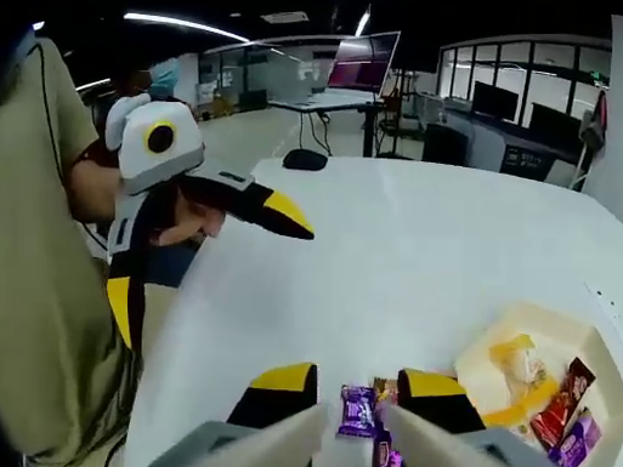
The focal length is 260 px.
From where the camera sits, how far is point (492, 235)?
323mm

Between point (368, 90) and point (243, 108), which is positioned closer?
point (368, 90)

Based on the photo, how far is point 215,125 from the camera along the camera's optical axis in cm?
494.3

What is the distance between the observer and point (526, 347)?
14.3 centimetres

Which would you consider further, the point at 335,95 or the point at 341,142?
the point at 341,142

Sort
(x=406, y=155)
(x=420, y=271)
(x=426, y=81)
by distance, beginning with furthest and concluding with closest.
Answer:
(x=426, y=81) > (x=406, y=155) > (x=420, y=271)

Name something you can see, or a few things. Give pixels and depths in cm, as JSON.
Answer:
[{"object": "purple candy", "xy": [357, 410], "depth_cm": 14.6}, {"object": "tray", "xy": [483, 360], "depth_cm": 15.3}, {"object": "computer mouse", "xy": [305, 158], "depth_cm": 54.1}]

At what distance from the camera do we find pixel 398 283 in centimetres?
25.8

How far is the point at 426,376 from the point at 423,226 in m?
0.29

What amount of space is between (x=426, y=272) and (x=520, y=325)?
125 millimetres

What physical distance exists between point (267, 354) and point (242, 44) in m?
6.26

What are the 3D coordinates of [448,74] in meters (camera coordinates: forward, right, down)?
(4.221, 2.799, -3.591)

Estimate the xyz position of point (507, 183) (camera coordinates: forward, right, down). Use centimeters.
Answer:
(51.4, 49.8, -14.2)

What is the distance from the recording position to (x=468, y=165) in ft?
6.87

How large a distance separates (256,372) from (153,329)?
0.424ft

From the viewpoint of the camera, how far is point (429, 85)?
13.932 feet

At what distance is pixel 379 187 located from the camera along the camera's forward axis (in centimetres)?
45.7

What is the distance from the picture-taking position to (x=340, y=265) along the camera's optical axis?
0.948 ft
